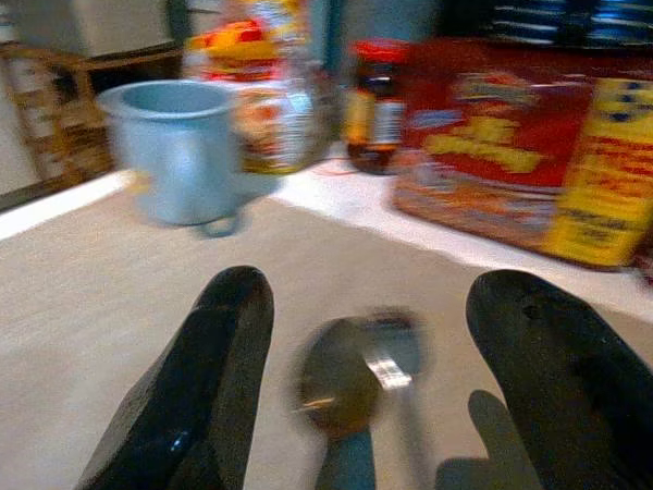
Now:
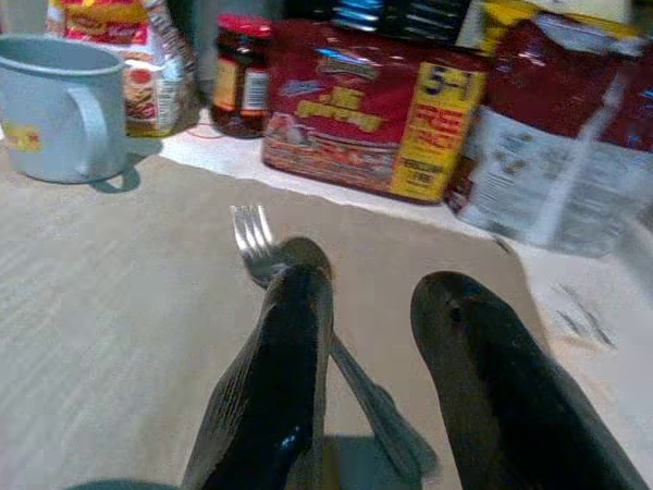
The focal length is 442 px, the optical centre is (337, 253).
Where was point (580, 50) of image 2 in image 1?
out of view
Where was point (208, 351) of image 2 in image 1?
hidden
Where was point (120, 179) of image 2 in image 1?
[223, 222]
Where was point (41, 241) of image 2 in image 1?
[124, 289]
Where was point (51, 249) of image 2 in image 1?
[128, 300]
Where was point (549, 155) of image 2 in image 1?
out of view
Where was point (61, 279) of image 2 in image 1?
[121, 338]
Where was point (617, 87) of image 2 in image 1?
out of view
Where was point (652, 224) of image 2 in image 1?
out of view
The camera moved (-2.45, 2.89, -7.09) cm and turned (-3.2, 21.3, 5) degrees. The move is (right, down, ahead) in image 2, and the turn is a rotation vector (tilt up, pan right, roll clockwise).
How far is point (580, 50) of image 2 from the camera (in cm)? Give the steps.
Same point in image 1: out of view, so can't triangulate
Depth ≈ 32.3 cm
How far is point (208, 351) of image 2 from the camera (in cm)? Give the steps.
Same point in image 1: hidden, so can't triangulate
Depth ≈ 21.3 cm
